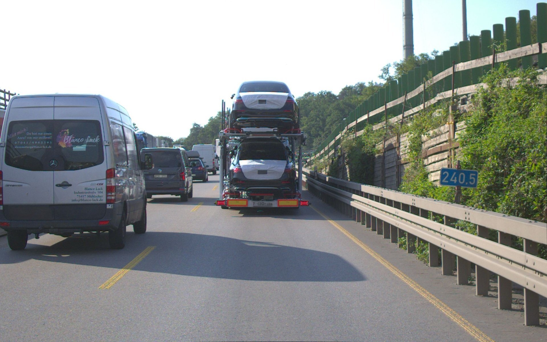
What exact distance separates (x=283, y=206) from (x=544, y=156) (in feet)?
43.6

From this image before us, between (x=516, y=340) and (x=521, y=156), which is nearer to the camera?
(x=516, y=340)

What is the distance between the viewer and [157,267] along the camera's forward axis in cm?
1374

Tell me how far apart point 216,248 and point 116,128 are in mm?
2786

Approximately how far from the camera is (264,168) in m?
26.0

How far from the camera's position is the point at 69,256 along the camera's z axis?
15503 mm

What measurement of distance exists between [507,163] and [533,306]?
451cm

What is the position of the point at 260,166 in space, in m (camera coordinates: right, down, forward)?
(-0.31, -0.03, 26.01)

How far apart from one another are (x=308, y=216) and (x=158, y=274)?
13439 millimetres

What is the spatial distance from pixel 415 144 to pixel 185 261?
8534 millimetres

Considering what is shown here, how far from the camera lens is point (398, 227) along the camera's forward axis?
60.4 feet

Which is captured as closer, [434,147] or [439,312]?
[439,312]

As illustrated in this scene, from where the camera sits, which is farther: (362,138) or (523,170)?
(362,138)

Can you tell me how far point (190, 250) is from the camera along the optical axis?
53.6 ft

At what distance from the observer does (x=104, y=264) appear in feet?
47.7

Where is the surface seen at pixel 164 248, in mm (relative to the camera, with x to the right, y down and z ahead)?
(-1853, 1378, 16823)

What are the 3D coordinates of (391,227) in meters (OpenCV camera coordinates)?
(2.44, 1.22, 19.85)

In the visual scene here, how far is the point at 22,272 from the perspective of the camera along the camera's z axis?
13.3 m

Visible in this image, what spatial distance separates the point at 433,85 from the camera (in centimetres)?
2200

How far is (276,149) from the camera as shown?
2730 centimetres

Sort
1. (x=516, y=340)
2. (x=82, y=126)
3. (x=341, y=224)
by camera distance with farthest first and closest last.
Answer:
(x=341, y=224) → (x=82, y=126) → (x=516, y=340)

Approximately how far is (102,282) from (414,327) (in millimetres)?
4577

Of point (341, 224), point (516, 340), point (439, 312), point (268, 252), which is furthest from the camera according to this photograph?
point (341, 224)
